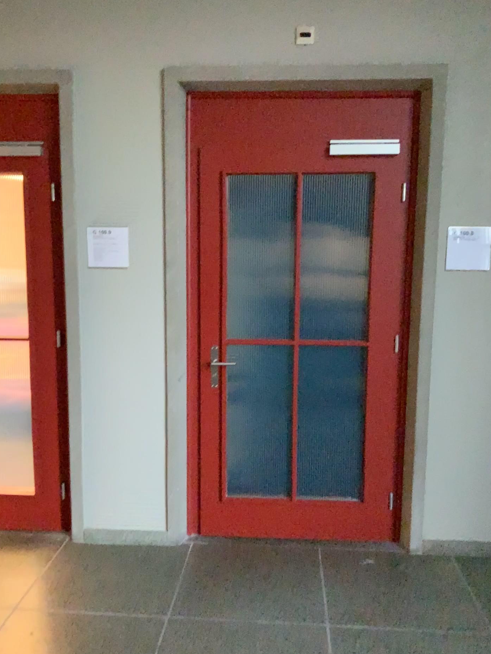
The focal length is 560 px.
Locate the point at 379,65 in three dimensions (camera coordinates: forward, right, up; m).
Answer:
(2.70, 0.65, 1.27)

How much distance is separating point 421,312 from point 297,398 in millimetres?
782

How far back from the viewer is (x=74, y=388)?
301cm

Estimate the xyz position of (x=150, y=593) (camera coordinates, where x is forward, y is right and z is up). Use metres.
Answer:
(2.62, -0.44, -1.24)

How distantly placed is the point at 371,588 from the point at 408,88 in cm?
242

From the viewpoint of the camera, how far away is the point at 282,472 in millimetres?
3071

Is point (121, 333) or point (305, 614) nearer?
point (305, 614)

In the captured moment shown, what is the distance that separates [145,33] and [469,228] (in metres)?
1.86

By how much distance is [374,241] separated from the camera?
9.40 ft

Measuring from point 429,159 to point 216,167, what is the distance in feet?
3.50

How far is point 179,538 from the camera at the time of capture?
305 centimetres

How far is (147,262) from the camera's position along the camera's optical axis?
289cm

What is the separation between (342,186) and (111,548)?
2266 millimetres

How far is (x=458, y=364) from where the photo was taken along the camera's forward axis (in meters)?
2.86

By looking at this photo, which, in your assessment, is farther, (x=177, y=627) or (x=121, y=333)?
(x=121, y=333)

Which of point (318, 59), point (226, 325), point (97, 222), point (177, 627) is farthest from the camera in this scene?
point (226, 325)

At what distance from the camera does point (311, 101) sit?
282 centimetres

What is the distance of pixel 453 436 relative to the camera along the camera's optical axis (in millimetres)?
2910

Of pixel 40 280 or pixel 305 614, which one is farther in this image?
pixel 40 280

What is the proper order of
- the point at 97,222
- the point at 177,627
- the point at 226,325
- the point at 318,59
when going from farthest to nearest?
the point at 226,325 → the point at 97,222 → the point at 318,59 → the point at 177,627

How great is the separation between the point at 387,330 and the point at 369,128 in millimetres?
1033

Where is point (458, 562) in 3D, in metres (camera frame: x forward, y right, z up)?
(2.90, 1.10, -1.21)

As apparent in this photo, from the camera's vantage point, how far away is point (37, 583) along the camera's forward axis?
270 centimetres
